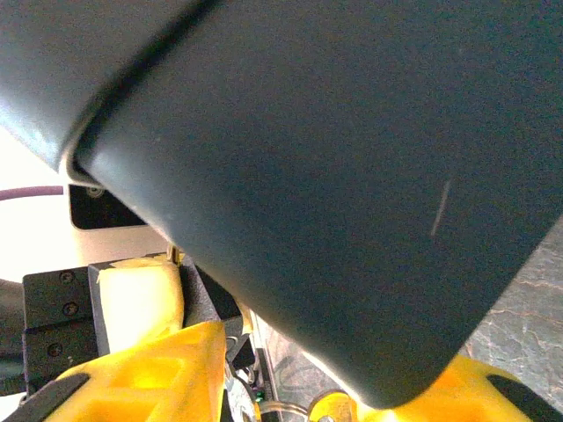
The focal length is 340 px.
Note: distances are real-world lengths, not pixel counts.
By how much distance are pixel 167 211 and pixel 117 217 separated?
0.140m

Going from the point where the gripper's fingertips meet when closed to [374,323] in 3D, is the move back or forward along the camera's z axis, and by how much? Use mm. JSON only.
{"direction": "back", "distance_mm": 39}

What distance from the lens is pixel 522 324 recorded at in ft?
0.461

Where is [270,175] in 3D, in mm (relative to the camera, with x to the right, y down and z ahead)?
(-2, -5, 53)

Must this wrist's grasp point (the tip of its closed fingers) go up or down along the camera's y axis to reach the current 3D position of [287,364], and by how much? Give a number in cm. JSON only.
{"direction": "down", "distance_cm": 14.9}

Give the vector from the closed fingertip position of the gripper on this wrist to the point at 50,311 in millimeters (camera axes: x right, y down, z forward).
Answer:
(-104, 11, 57)

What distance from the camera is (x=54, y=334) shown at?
151mm

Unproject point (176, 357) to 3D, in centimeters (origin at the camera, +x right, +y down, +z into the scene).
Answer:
(-2.2, 3.1, 7.0)

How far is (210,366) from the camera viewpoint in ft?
0.251

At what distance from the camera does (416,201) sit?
53 mm

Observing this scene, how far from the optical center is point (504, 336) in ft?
0.484

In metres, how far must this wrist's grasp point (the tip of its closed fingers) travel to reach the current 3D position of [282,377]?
0.363

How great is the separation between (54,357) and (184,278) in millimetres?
88

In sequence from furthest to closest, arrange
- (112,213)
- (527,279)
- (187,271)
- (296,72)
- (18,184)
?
1. (18,184)
2. (112,213)
3. (527,279)
4. (187,271)
5. (296,72)

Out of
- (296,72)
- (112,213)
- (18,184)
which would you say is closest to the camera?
(296,72)

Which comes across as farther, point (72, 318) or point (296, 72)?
point (72, 318)

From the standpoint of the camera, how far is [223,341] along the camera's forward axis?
3.54 inches

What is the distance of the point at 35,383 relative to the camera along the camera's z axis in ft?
0.477

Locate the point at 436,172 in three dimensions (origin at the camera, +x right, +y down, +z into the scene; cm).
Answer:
(2.3, -0.5, 5.2)

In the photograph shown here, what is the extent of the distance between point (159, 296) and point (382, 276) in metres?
0.079

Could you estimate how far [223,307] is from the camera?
4.04 inches

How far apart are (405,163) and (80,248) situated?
179 mm

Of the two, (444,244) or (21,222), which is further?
(21,222)

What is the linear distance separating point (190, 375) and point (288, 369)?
14.67 inches

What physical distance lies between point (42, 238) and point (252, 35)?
0.730 meters

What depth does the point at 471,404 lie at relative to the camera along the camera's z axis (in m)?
0.058

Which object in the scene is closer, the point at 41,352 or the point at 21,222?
the point at 41,352
